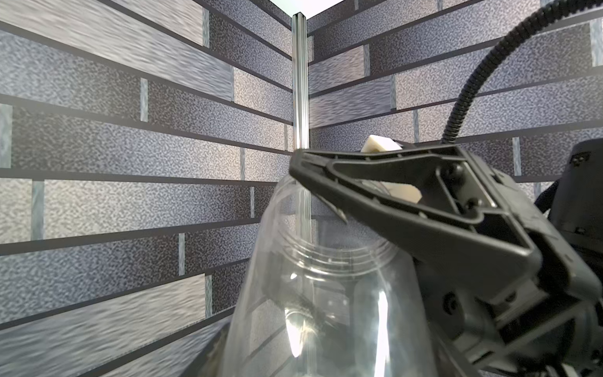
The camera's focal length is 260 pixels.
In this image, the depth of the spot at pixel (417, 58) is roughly 22.7 in.
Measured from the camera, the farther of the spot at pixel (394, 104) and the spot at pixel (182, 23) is the spot at pixel (394, 104).
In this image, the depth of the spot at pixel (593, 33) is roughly 15.7 in.
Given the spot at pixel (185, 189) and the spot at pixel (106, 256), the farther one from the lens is the spot at pixel (185, 189).
